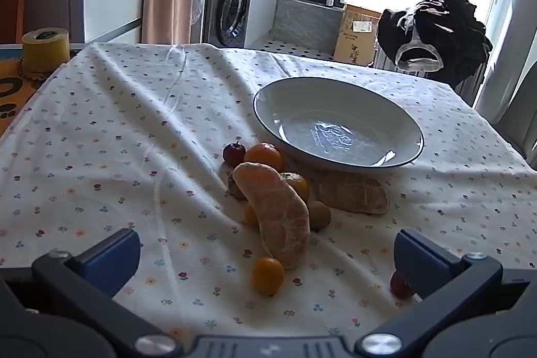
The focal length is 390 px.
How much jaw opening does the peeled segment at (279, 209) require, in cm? 4.0cm
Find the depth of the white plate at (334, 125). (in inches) 19.3in
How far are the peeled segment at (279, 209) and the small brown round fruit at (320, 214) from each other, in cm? 4.6cm
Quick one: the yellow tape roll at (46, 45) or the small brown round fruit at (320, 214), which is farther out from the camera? the yellow tape roll
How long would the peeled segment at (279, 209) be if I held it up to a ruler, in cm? 8.5cm
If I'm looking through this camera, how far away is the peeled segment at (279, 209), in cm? 30.7cm
